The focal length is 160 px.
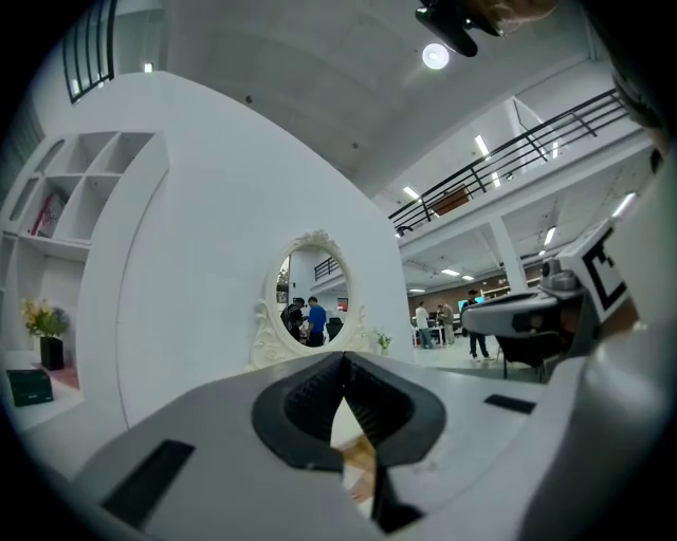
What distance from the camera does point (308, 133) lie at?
12.305 ft

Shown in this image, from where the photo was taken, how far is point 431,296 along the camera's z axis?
6.30 metres

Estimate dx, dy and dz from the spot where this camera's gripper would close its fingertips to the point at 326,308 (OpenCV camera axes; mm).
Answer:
(-71, 161, 787)

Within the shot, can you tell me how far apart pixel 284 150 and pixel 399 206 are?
19.038 feet

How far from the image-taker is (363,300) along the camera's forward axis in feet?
3.40

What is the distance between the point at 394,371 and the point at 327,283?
2.891ft

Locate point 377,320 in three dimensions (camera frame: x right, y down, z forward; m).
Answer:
(0.276, 0.347, 1.054)

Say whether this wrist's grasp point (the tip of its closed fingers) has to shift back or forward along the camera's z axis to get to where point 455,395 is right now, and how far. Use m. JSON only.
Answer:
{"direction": "back", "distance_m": 0.065}

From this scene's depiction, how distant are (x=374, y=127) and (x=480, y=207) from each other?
11.974 feet

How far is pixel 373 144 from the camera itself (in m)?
4.04

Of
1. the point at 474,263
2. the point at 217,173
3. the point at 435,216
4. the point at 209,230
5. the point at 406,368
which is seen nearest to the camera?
the point at 406,368

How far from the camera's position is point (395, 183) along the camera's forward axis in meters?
4.82

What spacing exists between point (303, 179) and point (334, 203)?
0.994 ft

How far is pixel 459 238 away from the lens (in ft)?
8.78

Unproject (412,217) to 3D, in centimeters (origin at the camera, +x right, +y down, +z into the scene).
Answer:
(182.5, -131.4, 356.5)

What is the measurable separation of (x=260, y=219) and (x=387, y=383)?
0.94 metres

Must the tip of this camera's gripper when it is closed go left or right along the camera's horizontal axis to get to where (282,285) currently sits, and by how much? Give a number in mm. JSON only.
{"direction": "left", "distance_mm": 284}

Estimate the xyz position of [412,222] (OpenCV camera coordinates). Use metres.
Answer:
(1.967, -1.277, 3.864)

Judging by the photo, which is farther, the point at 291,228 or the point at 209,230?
the point at 291,228

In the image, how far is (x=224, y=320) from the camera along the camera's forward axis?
603mm

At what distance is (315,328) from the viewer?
81.7 centimetres

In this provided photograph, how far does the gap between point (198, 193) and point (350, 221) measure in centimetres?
102.8

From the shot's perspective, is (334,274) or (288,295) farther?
(334,274)

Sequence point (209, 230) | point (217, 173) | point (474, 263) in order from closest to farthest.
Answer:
1. point (209, 230)
2. point (217, 173)
3. point (474, 263)

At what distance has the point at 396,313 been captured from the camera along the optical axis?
118.2 centimetres

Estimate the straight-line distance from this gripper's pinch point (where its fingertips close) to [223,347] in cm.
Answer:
73.6

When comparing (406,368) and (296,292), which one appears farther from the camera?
(296,292)
